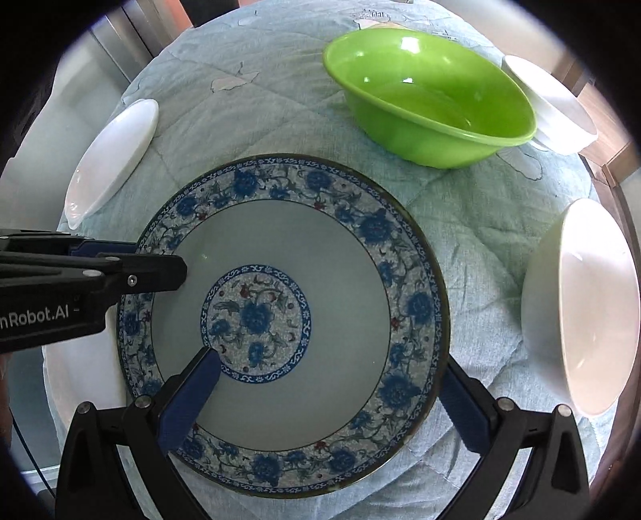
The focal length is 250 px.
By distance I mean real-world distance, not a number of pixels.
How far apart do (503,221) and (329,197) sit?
0.122 meters

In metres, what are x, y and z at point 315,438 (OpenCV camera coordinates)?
(-0.002, 0.074, 0.094)

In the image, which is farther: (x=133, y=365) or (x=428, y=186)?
(x=428, y=186)

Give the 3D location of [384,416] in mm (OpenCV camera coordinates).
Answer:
(28, 62, 92)

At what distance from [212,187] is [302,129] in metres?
0.084

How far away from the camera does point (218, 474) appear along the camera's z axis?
0.287 feet

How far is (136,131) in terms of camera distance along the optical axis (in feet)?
0.603

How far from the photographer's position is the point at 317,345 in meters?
0.111

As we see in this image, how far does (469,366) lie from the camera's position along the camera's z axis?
0.116 meters

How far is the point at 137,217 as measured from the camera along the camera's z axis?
16.1 cm

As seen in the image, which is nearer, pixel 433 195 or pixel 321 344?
pixel 321 344

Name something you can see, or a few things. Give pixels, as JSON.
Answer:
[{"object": "deep white bowl", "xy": [581, 308]}]

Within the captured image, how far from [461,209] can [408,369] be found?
0.106 m

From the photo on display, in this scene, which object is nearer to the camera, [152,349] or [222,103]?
[152,349]

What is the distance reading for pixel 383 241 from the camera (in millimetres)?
116

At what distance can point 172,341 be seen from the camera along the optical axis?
0.373 ft

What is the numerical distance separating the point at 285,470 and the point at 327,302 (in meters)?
0.086

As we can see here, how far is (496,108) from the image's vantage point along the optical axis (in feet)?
0.407
